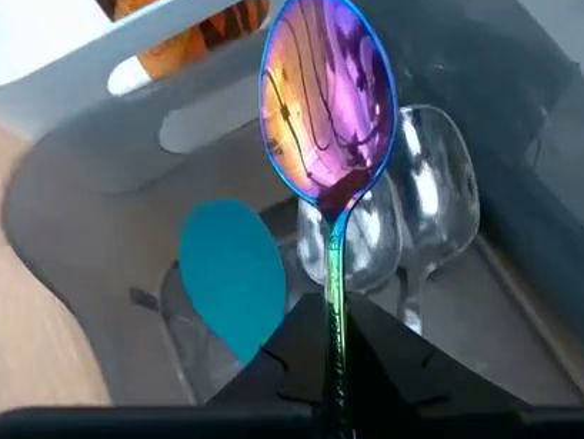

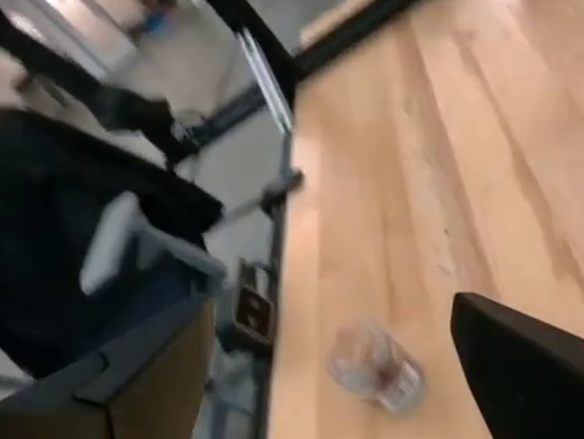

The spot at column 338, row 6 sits 73.7 cm from the camera.
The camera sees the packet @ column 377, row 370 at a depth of 27.7 cm.
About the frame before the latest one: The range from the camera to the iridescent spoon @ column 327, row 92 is 11.3 cm.
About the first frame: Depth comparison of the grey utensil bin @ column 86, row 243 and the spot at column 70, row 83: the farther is the grey utensil bin @ column 86, row 243.
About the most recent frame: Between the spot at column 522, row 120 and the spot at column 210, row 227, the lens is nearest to the spot at column 522, row 120.
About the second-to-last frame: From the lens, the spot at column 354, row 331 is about 8.5 cm away.
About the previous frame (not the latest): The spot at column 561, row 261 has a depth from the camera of 14.9 cm.
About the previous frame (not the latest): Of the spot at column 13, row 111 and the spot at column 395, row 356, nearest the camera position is the spot at column 395, row 356.
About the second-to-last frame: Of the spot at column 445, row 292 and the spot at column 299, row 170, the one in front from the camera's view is the spot at column 299, row 170.
